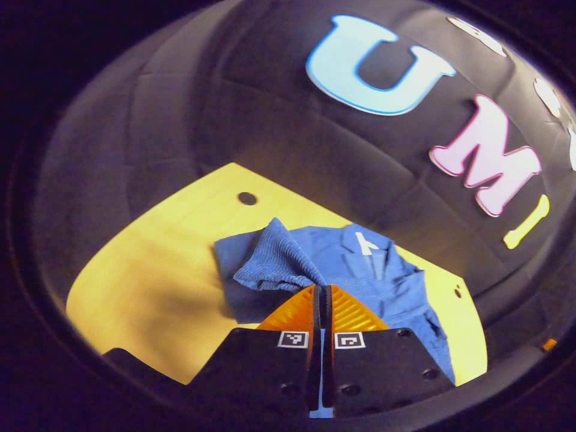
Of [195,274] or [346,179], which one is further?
[346,179]

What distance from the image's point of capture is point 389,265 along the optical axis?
1.430 ft

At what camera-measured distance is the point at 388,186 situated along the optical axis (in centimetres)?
47.4

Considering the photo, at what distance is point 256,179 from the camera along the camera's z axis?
57.6 cm

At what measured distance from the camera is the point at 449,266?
0.548 metres

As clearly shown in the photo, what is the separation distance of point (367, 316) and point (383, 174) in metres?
0.468

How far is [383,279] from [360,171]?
1.063 ft

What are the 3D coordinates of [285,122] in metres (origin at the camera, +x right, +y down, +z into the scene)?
(-0.015, -0.279, 0.451)

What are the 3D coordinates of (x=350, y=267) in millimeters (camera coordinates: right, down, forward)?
(139, 133, 403)

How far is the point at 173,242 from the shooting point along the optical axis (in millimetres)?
300

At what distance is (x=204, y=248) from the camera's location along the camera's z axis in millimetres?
318

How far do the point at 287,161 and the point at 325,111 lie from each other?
0.198 metres

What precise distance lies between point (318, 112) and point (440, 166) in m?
0.358

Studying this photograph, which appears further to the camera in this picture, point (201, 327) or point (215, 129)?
point (215, 129)

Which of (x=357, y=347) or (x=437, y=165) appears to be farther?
(x=437, y=165)

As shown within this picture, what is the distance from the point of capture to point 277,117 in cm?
44.7

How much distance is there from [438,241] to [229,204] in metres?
0.674

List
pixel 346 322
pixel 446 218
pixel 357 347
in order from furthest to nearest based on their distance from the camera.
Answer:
1. pixel 446 218
2. pixel 346 322
3. pixel 357 347

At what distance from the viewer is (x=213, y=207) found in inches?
16.39

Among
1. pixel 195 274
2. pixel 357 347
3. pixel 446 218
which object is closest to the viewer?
pixel 357 347

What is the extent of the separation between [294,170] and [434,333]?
0.621 m

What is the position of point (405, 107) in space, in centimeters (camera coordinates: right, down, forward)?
(25.9, -29.5, 31.8)

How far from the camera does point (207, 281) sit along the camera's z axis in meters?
0.268
